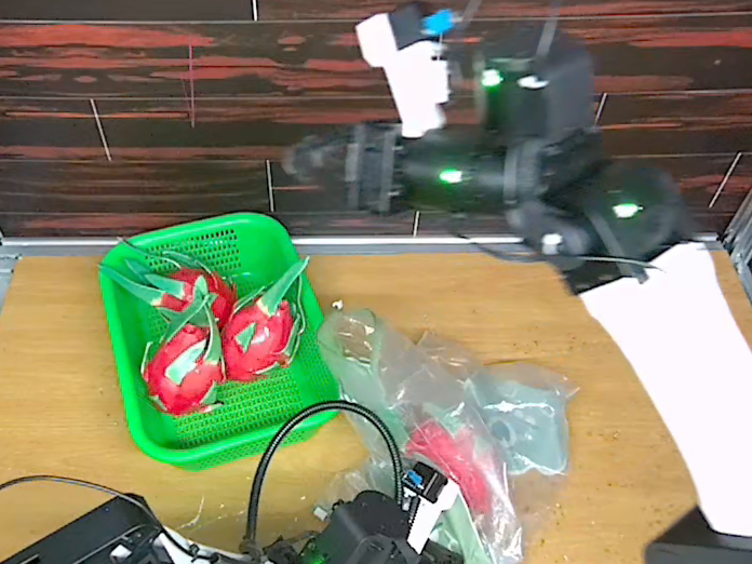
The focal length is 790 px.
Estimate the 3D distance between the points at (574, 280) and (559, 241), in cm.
4.3
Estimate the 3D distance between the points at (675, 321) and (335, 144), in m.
0.269
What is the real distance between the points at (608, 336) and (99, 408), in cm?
73.0
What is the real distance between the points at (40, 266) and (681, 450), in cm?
99.4
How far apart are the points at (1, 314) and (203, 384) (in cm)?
38.4
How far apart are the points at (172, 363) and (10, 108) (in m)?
0.427
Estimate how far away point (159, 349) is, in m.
0.965
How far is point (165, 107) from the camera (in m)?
1.060
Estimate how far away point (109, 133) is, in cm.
110.0
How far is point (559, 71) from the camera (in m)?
0.461
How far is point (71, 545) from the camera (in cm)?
50.8
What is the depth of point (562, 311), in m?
1.149
